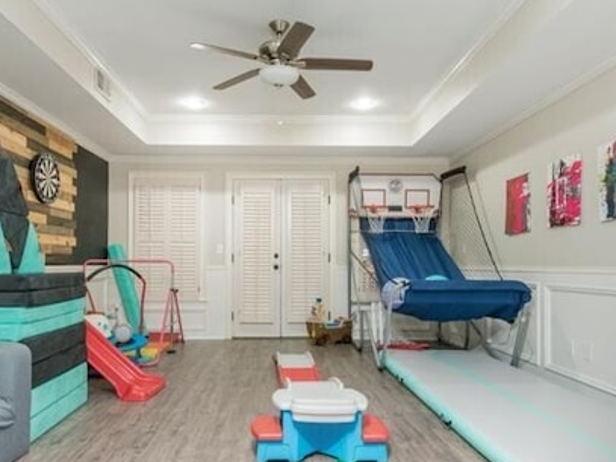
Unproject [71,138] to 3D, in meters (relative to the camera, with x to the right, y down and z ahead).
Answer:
(-2.58, -1.00, 4.63)

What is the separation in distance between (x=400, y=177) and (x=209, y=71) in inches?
106

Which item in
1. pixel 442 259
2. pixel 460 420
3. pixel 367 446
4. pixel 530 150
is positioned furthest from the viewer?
pixel 442 259

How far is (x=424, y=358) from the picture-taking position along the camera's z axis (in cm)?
417

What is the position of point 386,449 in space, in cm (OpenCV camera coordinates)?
(40, 112, 218)

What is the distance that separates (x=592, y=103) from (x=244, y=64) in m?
2.72

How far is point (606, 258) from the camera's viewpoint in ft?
10.3

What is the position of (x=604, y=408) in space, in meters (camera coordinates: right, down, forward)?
(1.88, 1.14, 2.82)

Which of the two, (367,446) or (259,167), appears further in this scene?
(259,167)

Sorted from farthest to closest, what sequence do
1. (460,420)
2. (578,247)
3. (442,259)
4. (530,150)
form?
1. (442,259)
2. (530,150)
3. (578,247)
4. (460,420)

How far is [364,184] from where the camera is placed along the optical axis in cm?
548

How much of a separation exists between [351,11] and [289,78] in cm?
61

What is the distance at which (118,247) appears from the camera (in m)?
5.50

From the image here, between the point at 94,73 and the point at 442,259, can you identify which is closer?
the point at 94,73

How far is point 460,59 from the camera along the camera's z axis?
12.9 ft

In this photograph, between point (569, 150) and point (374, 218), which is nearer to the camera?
point (569, 150)

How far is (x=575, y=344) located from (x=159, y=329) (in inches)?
184

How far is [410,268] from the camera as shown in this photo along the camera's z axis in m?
5.00

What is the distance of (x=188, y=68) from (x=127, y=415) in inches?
115

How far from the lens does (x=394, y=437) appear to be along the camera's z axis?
2.51 meters

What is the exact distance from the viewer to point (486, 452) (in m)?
2.20

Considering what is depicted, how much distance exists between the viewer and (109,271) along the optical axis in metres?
5.41

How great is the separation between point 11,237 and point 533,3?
3499mm
